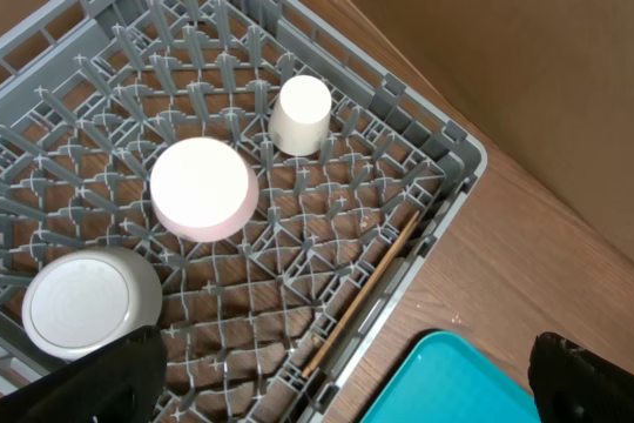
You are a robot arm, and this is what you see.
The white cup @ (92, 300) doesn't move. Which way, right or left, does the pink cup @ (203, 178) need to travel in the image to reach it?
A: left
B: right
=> A
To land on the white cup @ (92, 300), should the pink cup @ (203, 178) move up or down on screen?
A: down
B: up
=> A
